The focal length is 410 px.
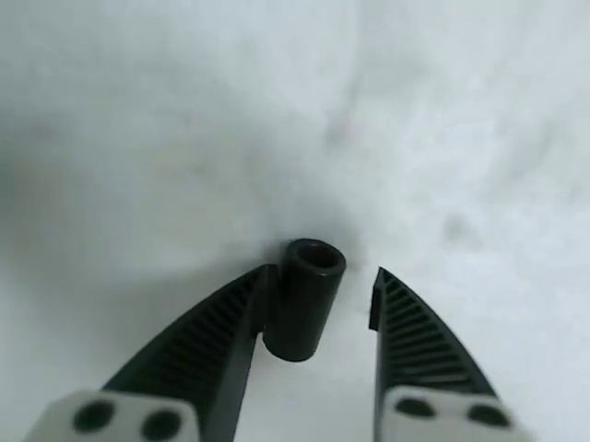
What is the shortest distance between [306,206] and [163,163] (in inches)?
1.60

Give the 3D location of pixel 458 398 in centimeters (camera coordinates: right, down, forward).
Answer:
(2.9, 3.3, 7.8)

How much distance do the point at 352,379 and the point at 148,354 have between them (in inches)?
3.29

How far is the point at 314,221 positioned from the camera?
0.396 feet

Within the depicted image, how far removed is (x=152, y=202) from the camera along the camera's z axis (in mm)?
117

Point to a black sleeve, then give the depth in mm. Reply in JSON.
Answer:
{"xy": [302, 311], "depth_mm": 121}

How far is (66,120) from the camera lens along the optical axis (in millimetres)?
106

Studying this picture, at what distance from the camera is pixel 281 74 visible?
102 millimetres

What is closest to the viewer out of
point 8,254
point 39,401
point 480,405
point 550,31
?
point 480,405

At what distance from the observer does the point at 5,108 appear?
10.5 centimetres

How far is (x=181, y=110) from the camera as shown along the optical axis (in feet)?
0.346

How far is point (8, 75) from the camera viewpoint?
101 millimetres

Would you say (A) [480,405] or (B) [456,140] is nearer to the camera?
(A) [480,405]

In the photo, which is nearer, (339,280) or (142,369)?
(142,369)

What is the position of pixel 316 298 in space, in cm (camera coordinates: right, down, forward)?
(0.3, 2.2, 11.8)

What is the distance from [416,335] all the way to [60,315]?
0.112 metres

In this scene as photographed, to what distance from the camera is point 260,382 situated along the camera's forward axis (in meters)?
0.152

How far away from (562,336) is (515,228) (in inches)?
1.99
